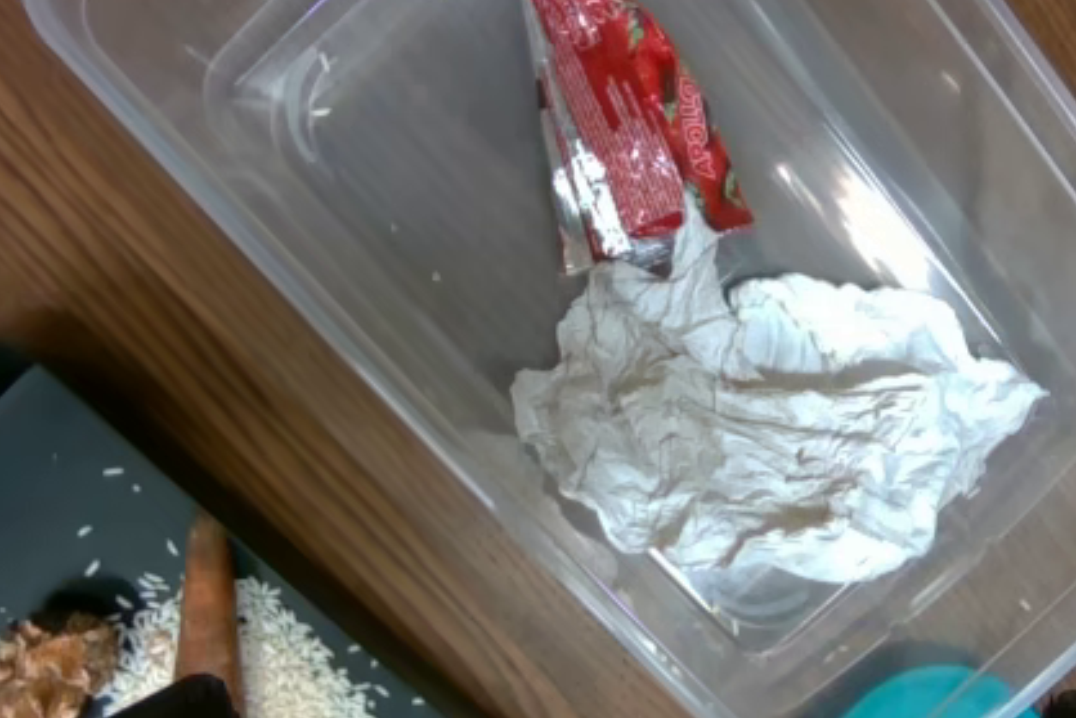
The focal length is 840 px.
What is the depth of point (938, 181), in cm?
32.2
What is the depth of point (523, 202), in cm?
30.3
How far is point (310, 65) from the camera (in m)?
0.287
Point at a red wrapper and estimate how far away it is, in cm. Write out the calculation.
Pixel: (634, 145)
Edge pixels: (545, 124), (703, 100)
Apparent span = sqrt((703 - 545)^2 + (124 - 100)^2) = 160 px
Physical span: about 5.3 cm
Depth = focal length * physical span / apparent span = 840 * 5.3 / 160 = 27.8 cm
